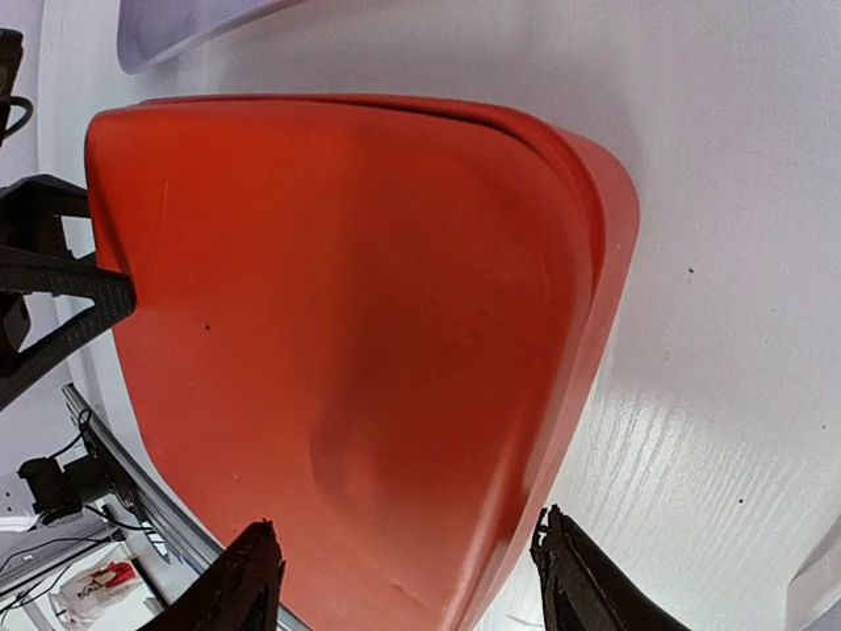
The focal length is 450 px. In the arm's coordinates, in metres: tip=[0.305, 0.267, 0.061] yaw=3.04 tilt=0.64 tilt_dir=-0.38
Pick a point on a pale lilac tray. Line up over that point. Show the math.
Pale lilac tray: at (159, 29)
Spot straight below the gripper: (414, 540)
Gap right in the picture ≈ -0.220 m
Gap up in the picture ≈ 0.186 m
Picture right, in the arm's axes = (cos(yaw), sin(yaw)) = (cos(3.04), sin(3.04)) = (-0.995, 0.101)
Picture up, in the arm's axes = (-sin(yaw), cos(yaw)) = (-0.101, -0.995)
Move = gap right × picture right + gap up × picture up = -0.220 × (-0.995, 0.101) + 0.186 × (-0.101, -0.995) = (0.200, -0.207) m
Goal = tip + move = (0.305, 0.267) + (0.200, -0.207) = (0.505, 0.060) m
Distance to move = √(0.200² + (-0.207)²) = 0.288 m
Lined up before moving (within 0.02 m)? 0.288 ≥ 0.02, so no
